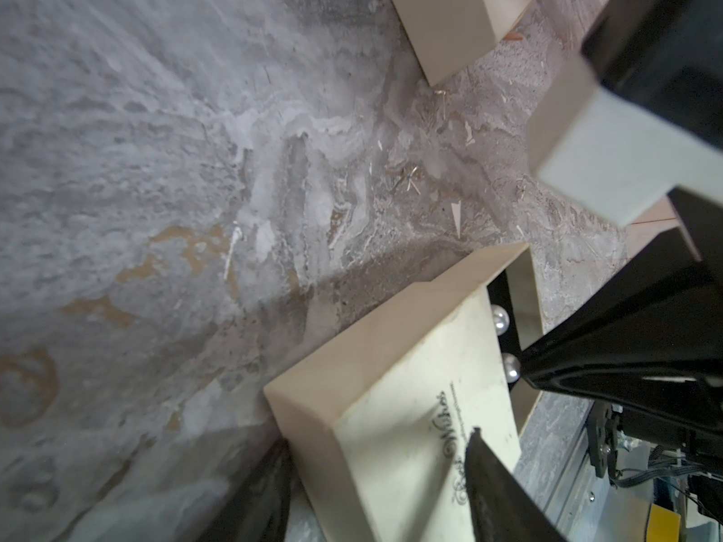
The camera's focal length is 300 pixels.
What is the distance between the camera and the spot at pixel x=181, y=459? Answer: 8.0 centimeters.
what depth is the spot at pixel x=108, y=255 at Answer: 7.3 centimeters.
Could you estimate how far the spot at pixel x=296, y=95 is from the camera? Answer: 10.5 centimeters.
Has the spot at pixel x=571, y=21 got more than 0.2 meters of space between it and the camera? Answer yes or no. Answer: Yes.
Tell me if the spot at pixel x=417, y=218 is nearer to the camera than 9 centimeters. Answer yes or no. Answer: No.
